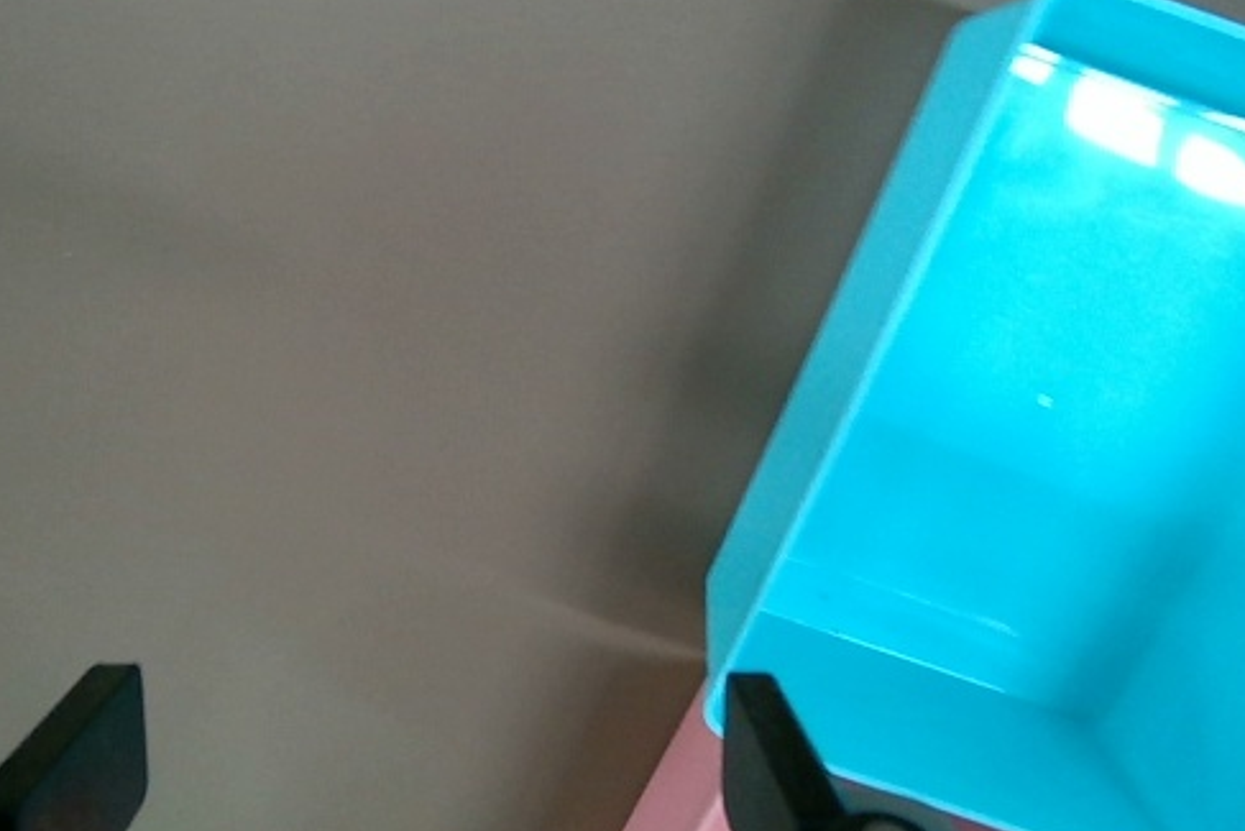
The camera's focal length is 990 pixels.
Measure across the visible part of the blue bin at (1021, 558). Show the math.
True span ≈ 32.1 cm
Edge pixels: (966, 815), (1234, 23)
Apparent span = √((1234 - 966)² + (815 - 23)²) = 836 px
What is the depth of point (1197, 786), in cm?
43.8
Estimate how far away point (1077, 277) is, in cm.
44.6
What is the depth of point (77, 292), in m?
0.479
